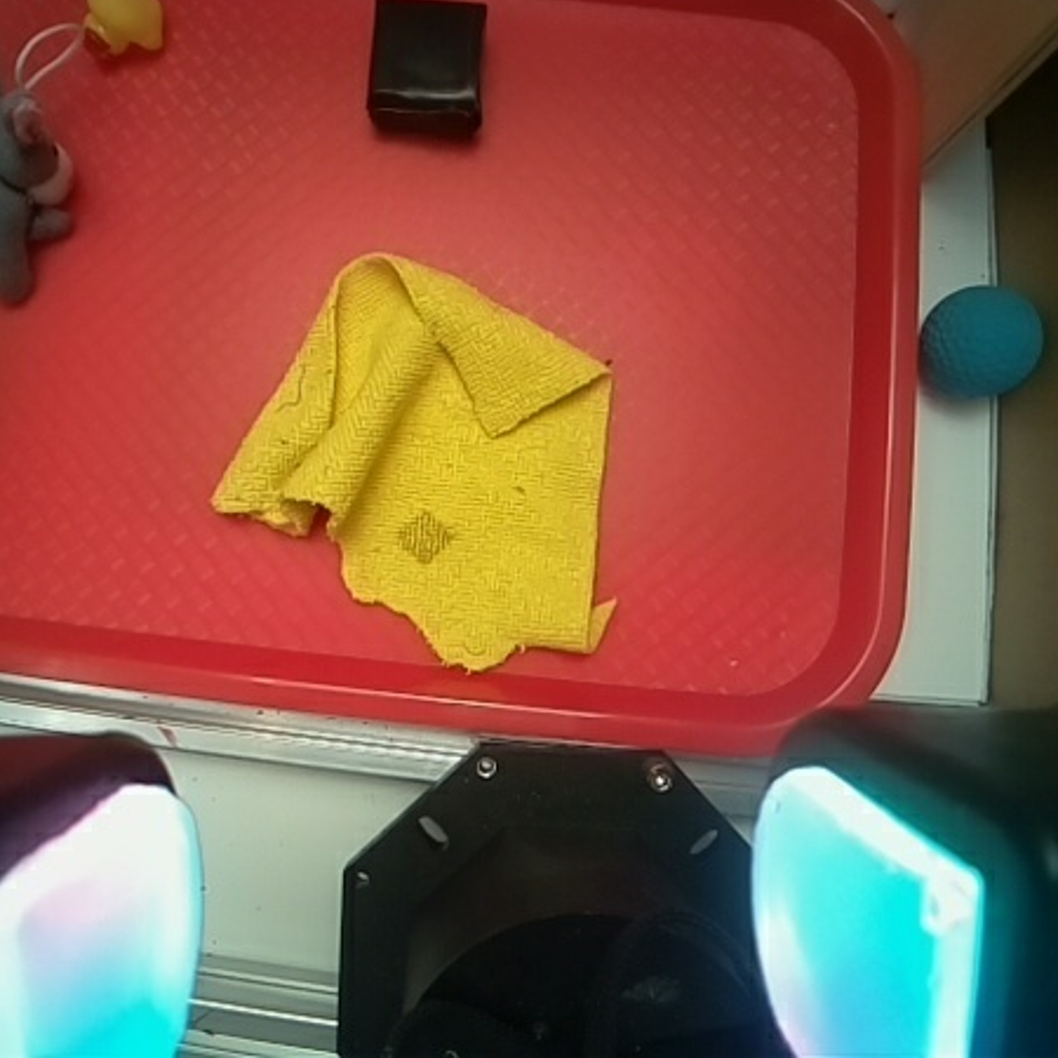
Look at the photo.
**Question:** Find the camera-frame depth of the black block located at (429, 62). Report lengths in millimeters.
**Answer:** 290

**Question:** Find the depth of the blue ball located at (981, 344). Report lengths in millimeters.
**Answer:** 282

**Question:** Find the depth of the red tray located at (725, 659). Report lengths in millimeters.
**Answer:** 293

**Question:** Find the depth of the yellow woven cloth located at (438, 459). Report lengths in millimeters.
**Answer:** 295

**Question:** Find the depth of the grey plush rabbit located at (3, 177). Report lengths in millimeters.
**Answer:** 278

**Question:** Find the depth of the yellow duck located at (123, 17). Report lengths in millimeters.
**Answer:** 300

